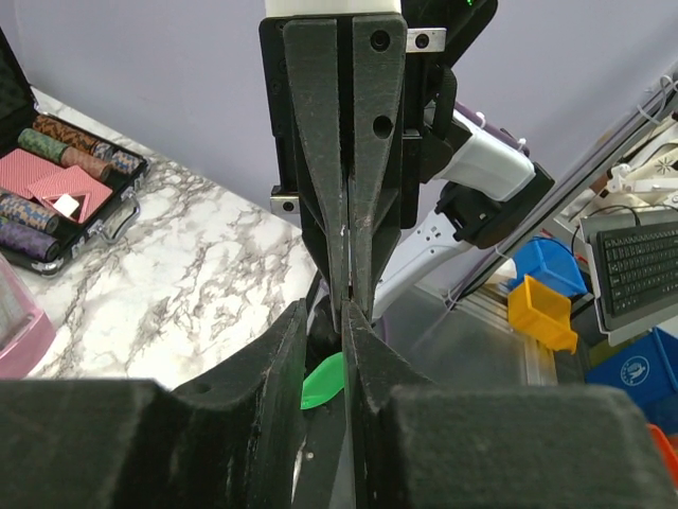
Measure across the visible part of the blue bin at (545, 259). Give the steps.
True span ≈ 16.1 cm
Edge pixels: (515, 262), (578, 269)
Apparent span = √((578 − 515)² + (269 − 262)²) = 63 px
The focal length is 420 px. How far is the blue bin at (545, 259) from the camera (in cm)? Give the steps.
Depth = focal length × true span / apparent span = 420 × 16.1 / 63 = 107.3 cm
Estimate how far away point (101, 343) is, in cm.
58.5
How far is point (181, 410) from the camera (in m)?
0.041
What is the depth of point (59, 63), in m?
0.831
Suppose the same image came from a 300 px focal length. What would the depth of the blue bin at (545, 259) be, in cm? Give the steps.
Depth = focal length × true span / apparent span = 300 × 16.1 / 63 = 76.7 cm
